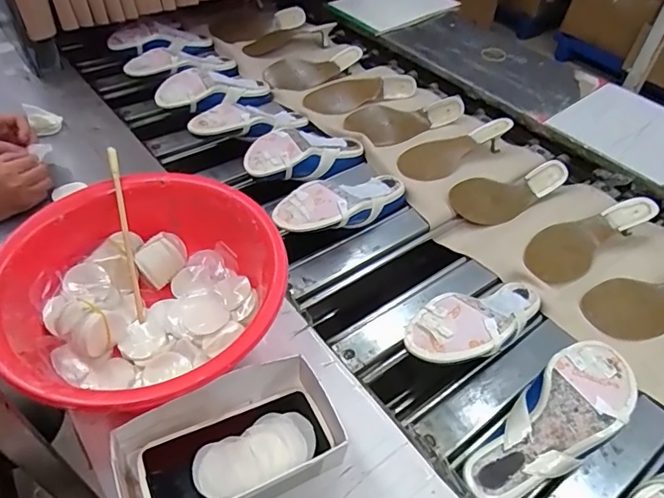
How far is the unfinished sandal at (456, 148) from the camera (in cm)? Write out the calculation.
Endpoints: (397, 164), (512, 126)
Actual size ≈ 21.7 cm
Apparent size = √((512 - 397)² + (164 - 126)²) = 121 px
Focal length ≈ 490 px
Distance = focal length × actual size / apparent size = 490 × 21.7 / 121 = 87.9 cm
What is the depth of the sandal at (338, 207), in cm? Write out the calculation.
Endpoints: (272, 211), (405, 200)
Actual size ≈ 19.6 cm
Apparent size = √((405 - 272)² + (211 - 200)²) = 133 px
Distance = focal length × actual size / apparent size = 490 × 19.6 / 133 = 72.2 cm
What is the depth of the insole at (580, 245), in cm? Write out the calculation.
Endpoints: (523, 258), (659, 210)
Actual size ≈ 21.5 cm
Apparent size = √((659 - 523)² + (258 - 210)²) = 144 px
Distance = focal length × actual size / apparent size = 490 × 21.5 / 144 = 73.2 cm
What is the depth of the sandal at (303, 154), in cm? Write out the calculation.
Endpoints: (246, 151), (364, 159)
Actual size ≈ 19.7 cm
Apparent size = √((364 - 246)² + (159 - 151)²) = 118 px
Distance = focal length × actual size / apparent size = 490 × 19.7 / 118 = 81.8 cm
